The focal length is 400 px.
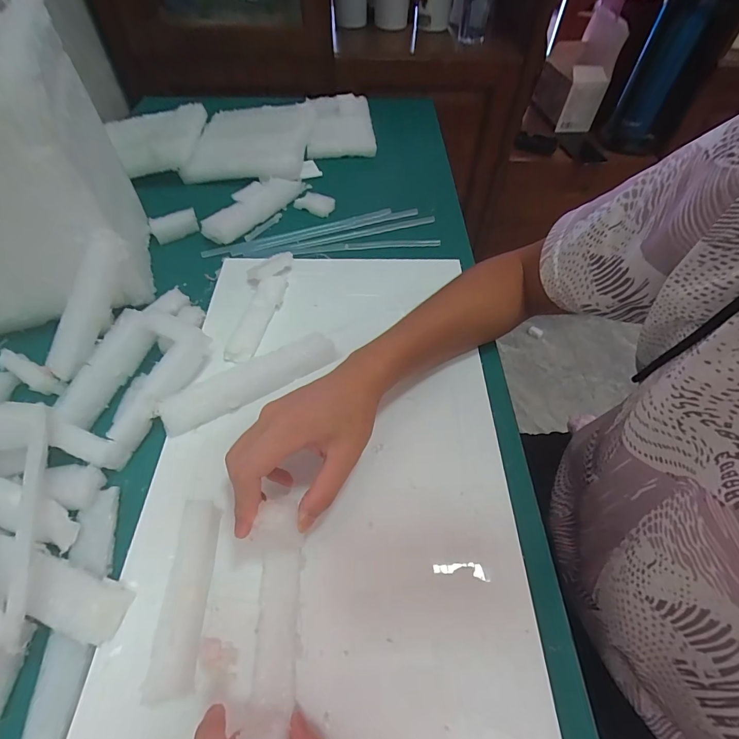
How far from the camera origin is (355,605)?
11.14 inches

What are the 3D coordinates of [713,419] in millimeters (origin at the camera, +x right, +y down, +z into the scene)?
(192, 28, 220)

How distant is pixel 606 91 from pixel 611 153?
0.164 meters

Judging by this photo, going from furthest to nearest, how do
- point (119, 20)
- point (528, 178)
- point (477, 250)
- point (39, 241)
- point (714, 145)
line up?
point (477, 250), point (528, 178), point (119, 20), point (39, 241), point (714, 145)

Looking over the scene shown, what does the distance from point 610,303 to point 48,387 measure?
0.507 m

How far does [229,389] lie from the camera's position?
367mm

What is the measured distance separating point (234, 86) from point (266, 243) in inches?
20.77

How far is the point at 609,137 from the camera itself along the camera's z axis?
1045 millimetres

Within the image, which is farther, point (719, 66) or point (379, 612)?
point (719, 66)

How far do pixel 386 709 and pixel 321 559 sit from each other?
98 millimetres

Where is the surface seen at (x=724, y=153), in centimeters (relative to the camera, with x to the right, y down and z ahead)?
(19.9, -12.1, 22.1)

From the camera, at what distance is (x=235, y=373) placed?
369 mm

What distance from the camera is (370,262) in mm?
500

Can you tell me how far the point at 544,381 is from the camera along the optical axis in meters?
1.327

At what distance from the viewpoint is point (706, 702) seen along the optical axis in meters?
0.233

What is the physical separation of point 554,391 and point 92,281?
50.13 inches

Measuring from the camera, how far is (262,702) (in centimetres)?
23.5

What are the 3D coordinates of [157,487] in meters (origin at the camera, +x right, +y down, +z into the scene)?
(-0.177, 0.098, 0.330)

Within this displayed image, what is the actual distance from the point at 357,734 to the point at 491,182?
1089 millimetres

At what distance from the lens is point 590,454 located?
0.340 m

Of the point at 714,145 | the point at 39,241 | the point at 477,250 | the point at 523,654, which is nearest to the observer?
the point at 714,145

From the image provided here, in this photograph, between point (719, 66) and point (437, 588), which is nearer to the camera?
point (437, 588)

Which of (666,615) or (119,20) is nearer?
(666,615)
